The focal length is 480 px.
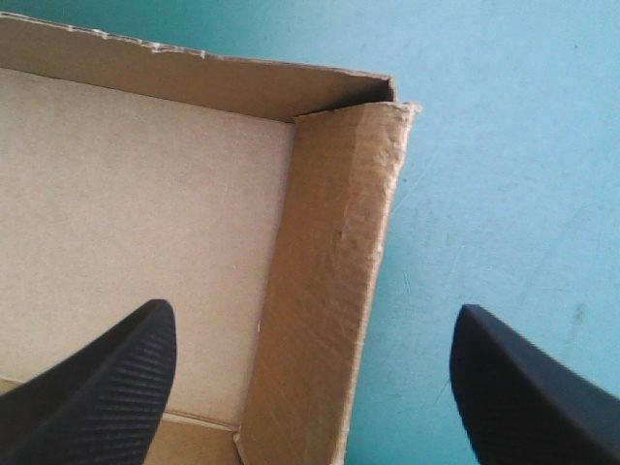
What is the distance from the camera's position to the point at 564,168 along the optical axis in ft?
0.862

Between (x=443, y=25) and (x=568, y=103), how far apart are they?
3.14 inches

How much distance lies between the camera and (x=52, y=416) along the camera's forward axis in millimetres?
70

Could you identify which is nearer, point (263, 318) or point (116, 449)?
point (116, 449)

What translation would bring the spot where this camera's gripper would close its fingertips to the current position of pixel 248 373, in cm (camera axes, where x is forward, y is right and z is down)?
(14.8, -3.5, 6.0)

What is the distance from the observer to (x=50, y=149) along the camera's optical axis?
0.877 feet

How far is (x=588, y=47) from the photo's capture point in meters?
0.261

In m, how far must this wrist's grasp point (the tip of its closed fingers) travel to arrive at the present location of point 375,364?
0.160

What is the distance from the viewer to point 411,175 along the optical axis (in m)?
0.266

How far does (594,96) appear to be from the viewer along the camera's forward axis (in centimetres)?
26.2

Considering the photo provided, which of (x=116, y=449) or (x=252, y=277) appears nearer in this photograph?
(x=116, y=449)

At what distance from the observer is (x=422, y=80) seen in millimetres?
265

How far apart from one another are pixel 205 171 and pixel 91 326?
108mm

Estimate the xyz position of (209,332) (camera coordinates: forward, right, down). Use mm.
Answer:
(271, -56, 69)

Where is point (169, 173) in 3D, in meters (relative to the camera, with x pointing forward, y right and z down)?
(0.267, -0.078, -0.020)

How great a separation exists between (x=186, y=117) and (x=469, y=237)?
0.170 meters

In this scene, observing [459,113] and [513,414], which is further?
[459,113]

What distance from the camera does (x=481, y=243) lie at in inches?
10.44

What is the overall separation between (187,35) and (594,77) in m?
0.224

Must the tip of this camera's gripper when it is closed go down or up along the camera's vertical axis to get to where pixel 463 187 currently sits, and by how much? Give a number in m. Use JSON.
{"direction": "up", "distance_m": 0.045}

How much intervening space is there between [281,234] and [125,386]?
0.166 m

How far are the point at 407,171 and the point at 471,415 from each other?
172mm

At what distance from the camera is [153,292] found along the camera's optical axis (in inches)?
10.63

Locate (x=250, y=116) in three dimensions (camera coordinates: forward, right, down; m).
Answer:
(0.264, -0.032, -0.051)

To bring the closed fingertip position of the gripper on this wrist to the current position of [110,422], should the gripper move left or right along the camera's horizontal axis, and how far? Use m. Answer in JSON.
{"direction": "left", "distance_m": 0.037}
